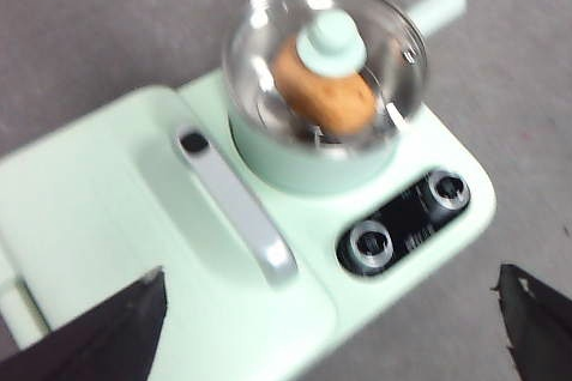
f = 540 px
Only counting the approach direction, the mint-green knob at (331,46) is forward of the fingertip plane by 27.1 cm.
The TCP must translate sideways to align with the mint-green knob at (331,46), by 0.3 cm to the left.
